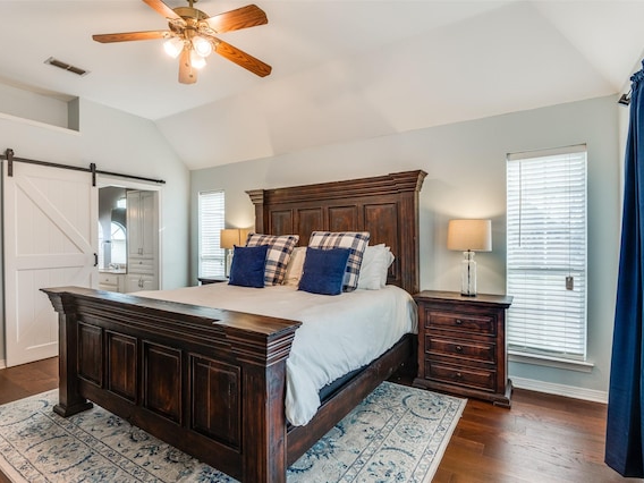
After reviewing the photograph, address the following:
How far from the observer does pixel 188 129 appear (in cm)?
477

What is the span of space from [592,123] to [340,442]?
3.04 metres

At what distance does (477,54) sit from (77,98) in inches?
170

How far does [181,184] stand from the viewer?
537 cm

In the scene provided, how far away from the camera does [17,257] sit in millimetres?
3621

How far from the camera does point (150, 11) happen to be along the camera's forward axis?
8.51 ft

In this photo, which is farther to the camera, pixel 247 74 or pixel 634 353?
pixel 247 74

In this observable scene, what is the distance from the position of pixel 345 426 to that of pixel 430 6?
2.92m

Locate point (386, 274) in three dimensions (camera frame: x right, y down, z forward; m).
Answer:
(0.62, 0.32, 3.41)

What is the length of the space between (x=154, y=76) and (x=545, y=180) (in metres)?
3.85

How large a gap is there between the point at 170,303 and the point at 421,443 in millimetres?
1721

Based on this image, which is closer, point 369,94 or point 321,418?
point 321,418

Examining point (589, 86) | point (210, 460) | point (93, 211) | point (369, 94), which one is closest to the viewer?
point (210, 460)

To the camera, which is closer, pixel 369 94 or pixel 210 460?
pixel 210 460

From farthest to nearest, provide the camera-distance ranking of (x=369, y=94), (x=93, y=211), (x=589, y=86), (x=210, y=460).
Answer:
(x=93, y=211)
(x=369, y=94)
(x=589, y=86)
(x=210, y=460)

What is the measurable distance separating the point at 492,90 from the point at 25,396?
15.2 feet

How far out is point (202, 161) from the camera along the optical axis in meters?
5.20

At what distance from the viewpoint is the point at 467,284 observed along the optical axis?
3081 mm

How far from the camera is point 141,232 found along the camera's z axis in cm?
543

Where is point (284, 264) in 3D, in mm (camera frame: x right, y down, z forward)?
(-382, 233, 3533)

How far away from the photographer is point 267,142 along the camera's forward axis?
445 cm

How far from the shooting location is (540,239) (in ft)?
9.84

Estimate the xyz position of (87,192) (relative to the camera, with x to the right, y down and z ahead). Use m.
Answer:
(-2.80, -0.59, 4.20)
